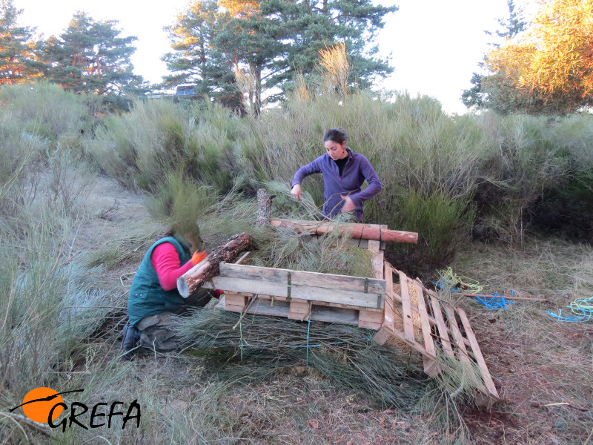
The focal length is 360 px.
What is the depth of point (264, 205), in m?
3.656
